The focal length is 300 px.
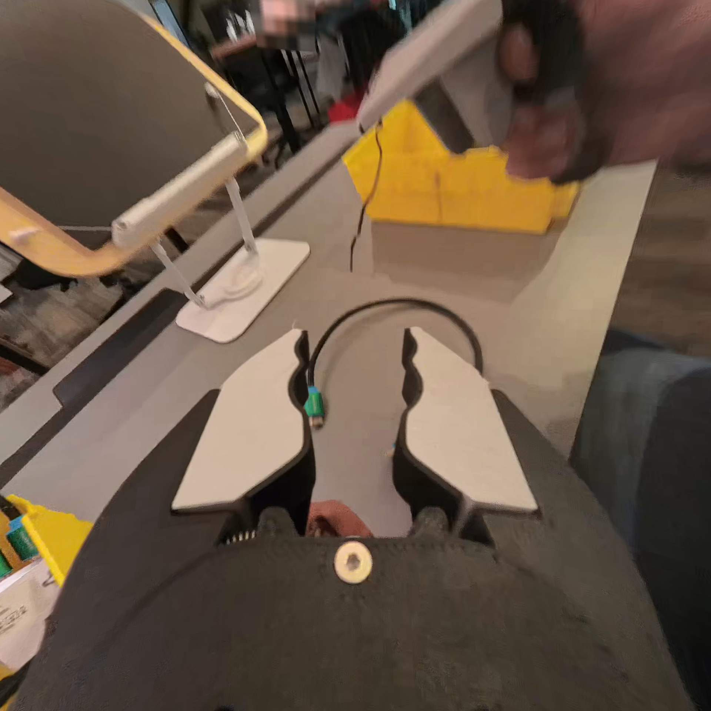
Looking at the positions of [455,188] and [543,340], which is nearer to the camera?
[543,340]

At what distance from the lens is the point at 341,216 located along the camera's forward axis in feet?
1.81

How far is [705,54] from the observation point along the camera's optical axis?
131 mm

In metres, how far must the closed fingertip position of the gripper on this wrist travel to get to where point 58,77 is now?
0.50

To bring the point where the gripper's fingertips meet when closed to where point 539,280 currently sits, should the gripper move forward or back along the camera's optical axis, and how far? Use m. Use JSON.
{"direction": "forward", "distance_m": 0.191}

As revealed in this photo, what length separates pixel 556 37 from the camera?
0.12 meters

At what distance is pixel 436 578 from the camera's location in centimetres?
4.7

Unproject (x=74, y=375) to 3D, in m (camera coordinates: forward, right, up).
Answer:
(0.510, -0.481, -0.035)

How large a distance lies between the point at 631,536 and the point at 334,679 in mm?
277

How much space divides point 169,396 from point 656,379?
0.55 metres

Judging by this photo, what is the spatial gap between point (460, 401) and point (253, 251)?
54.4cm

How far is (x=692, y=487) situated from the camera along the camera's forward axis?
20.0 cm

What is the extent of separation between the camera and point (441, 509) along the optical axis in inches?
2.56

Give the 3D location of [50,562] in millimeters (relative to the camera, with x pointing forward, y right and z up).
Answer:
(195, -199, -135)

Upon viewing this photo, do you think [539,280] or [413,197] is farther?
[413,197]

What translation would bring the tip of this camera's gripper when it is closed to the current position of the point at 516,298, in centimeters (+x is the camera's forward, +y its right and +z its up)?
(18.8, 17.7, 5.3)

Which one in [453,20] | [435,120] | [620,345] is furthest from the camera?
[620,345]

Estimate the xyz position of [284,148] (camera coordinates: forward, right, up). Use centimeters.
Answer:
(302.7, -71.6, 210.2)

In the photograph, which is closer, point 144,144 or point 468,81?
point 468,81

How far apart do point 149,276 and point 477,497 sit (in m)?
2.81

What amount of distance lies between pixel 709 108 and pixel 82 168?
0.51 meters

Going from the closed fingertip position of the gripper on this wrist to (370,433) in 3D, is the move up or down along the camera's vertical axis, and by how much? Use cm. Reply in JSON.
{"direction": "down", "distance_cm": 8.7}

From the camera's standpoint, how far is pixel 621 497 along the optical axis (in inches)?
9.00

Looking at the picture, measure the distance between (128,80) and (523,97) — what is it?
1.550 feet

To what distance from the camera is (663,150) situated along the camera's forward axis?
16.8cm

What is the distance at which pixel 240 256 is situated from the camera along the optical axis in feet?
1.86

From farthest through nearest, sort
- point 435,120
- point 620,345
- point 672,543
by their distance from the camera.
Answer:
point 620,345
point 672,543
point 435,120
